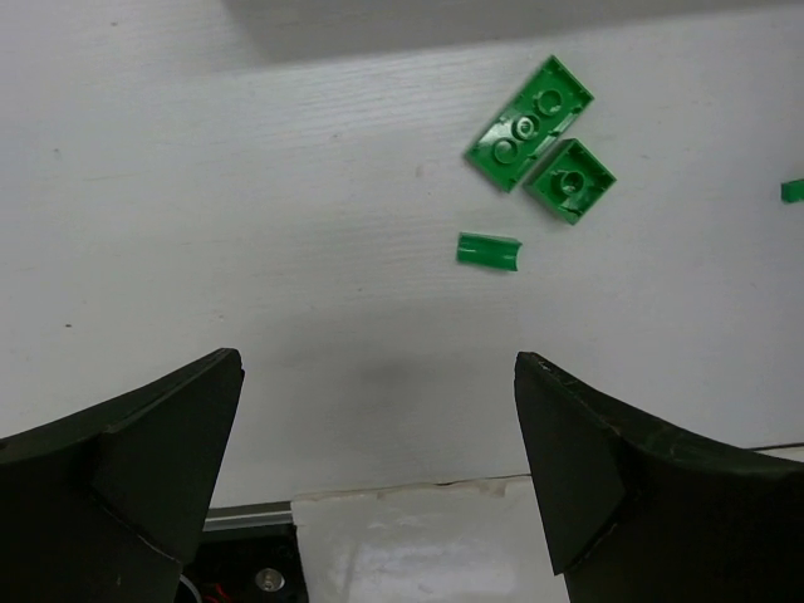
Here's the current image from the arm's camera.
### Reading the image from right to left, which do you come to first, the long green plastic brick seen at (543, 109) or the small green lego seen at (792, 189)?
the small green lego

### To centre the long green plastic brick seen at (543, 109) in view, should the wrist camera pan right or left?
right

